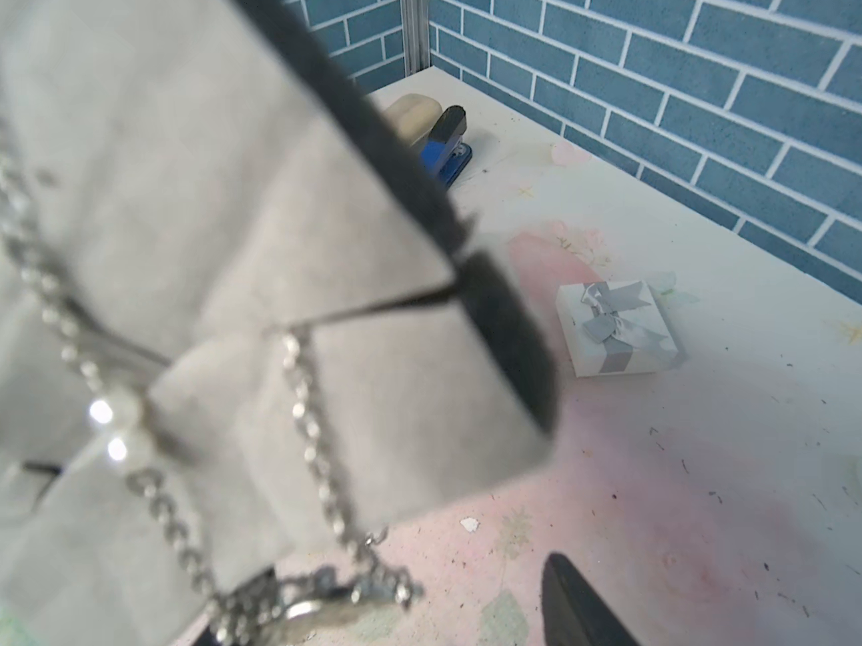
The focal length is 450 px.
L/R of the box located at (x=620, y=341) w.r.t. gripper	right
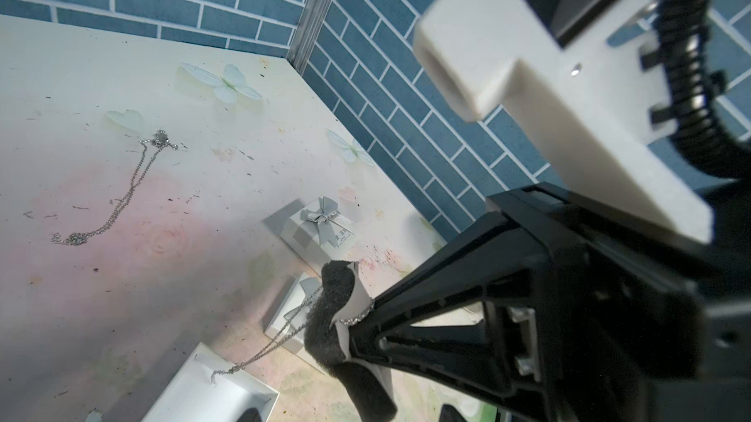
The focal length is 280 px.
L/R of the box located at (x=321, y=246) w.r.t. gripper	left
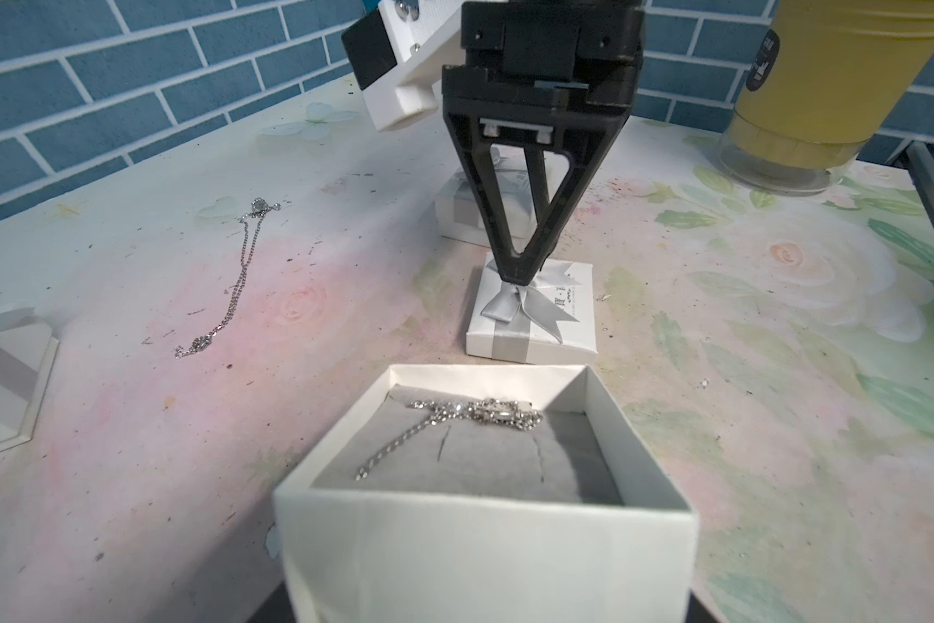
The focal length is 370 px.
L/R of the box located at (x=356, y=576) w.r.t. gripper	left
